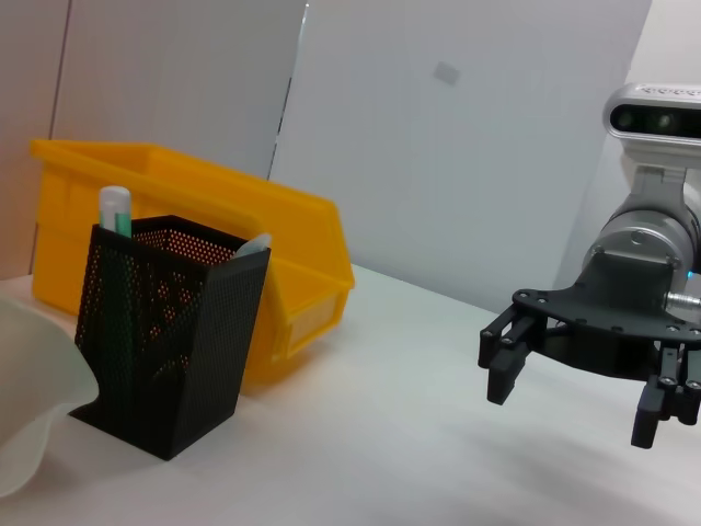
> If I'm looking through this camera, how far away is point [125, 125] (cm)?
60.3
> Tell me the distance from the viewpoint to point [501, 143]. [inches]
32.4
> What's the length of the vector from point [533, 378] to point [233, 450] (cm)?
33.6
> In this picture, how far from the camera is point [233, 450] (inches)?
14.9
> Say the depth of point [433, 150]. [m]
0.844
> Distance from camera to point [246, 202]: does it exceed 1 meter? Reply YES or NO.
NO
